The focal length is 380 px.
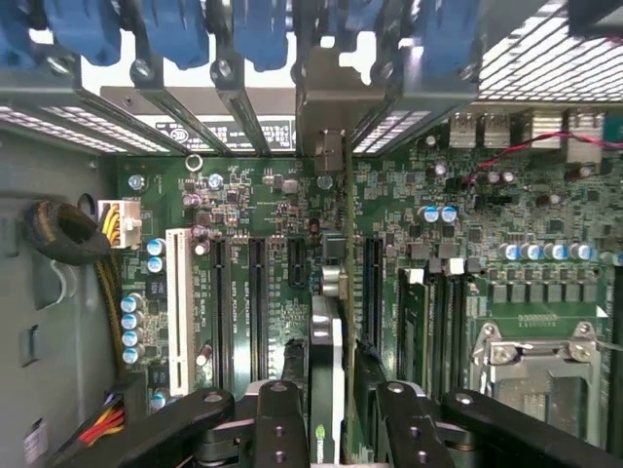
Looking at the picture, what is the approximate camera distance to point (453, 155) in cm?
20.6

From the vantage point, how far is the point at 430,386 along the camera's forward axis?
214mm

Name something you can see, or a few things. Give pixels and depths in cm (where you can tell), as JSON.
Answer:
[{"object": "motherboard", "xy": [264, 195], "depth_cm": 20.6}, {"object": "gpu", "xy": [328, 336]}]

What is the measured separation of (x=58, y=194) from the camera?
0.540ft

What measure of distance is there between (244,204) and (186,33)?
0.414ft

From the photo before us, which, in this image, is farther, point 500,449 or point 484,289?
point 484,289

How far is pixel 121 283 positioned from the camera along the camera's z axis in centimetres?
20.4

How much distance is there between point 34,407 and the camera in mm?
150

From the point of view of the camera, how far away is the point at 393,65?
0.10 meters

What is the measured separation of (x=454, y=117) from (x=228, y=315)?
156 mm

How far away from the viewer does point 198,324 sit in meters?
0.21

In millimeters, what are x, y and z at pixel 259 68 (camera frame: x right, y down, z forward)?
(-12, -40, 91)

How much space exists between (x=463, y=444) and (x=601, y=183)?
0.19 meters

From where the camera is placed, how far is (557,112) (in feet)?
0.59

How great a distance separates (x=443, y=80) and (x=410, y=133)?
0.05 meters

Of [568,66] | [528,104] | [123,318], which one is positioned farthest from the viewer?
[123,318]

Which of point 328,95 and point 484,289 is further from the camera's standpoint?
point 484,289

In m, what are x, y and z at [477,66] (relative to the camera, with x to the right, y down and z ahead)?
(0.043, -0.044, 0.098)
